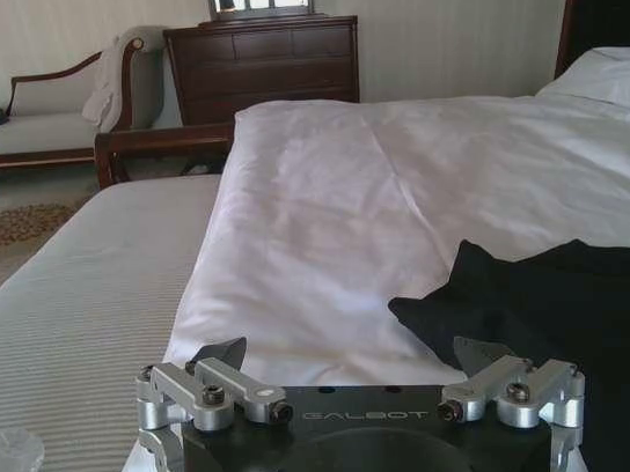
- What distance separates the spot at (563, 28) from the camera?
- Depth: 3.24 meters.
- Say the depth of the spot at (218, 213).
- About 0.86 meters from the camera.
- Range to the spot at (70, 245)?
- Maybe 1.06 meters.
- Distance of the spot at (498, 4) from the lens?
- Its depth is about 3.20 meters.
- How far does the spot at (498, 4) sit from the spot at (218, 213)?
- I'd say 3.19 meters.
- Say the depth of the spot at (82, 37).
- The depth is 3.12 meters.
